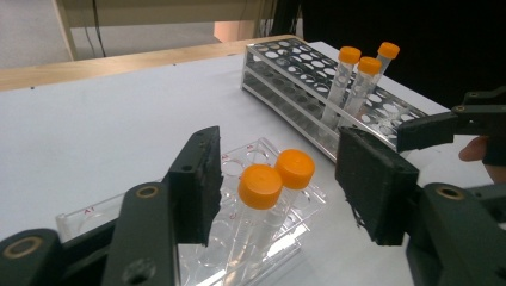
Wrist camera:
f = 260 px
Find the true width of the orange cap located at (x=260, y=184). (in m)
Looks like 0.020 m.

